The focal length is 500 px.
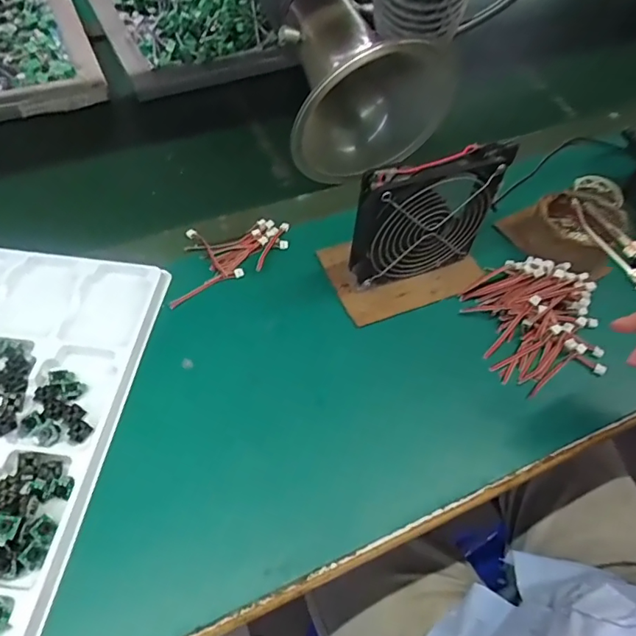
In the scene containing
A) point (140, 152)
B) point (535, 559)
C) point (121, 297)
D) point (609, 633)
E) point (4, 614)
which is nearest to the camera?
point (609, 633)

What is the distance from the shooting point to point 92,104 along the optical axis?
0.622 m

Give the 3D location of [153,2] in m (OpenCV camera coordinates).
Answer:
(-0.232, -0.445, 0.706)

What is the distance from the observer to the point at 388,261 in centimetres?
45.0

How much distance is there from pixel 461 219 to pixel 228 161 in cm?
28.4

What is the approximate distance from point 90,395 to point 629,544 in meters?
0.568

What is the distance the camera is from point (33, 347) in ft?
1.347

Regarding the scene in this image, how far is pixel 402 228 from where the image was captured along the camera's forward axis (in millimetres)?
420

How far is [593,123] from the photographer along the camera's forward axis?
0.667 metres

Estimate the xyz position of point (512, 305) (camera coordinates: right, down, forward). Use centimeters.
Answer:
(17.9, -1.2, 45.9)

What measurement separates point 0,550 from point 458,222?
0.420 metres

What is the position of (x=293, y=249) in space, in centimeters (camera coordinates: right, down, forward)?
(-2.5, -6.9, 50.3)

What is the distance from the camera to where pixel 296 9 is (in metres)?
0.529

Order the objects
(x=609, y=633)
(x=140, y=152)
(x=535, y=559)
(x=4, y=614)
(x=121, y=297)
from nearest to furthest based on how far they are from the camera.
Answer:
(x=609, y=633) → (x=4, y=614) → (x=121, y=297) → (x=535, y=559) → (x=140, y=152)

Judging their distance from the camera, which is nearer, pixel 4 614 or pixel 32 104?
pixel 4 614

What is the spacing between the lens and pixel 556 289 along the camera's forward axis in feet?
1.502

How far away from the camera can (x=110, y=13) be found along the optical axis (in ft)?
2.302

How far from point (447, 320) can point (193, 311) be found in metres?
0.234

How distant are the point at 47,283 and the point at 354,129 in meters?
0.356

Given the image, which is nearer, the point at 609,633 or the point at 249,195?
the point at 609,633

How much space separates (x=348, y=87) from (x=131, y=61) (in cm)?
32.6

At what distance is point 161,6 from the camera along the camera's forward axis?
70.4cm

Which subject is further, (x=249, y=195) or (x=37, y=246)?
(x=249, y=195)
